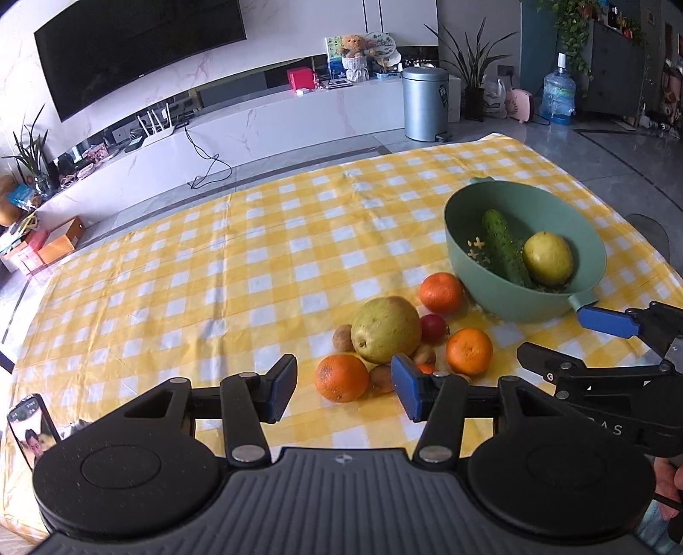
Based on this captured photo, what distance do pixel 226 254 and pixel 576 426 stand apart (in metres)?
0.457

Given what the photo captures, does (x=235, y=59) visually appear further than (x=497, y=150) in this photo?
Yes

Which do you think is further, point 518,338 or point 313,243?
point 313,243

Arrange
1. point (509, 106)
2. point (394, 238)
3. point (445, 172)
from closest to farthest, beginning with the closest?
point (394, 238)
point (445, 172)
point (509, 106)

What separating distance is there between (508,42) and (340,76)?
4.408 ft

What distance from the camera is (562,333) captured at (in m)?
0.288

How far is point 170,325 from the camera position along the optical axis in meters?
0.363

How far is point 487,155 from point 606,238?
30.4cm

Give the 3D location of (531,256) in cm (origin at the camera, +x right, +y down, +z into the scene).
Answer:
(21.6, -3.3, 31.9)

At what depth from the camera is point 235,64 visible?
54.86 inches

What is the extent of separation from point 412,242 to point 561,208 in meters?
0.209

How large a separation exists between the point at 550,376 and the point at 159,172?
73.04 inches

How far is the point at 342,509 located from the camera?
0.149ft

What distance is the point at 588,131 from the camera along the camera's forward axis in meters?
1.698

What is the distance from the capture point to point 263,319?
0.353m

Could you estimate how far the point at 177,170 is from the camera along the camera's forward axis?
4.904 feet

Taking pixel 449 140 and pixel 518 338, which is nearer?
pixel 518 338

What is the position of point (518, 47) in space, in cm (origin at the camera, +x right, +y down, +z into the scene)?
(132.4, -178.7, 161.0)

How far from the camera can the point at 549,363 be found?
152 mm

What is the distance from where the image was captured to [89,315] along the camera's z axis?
15.61 inches

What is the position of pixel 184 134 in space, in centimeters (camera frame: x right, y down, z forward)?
(-82.5, -78.7, 137.8)

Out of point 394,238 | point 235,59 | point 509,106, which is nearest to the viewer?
point 394,238

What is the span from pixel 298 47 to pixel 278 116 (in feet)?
1.554
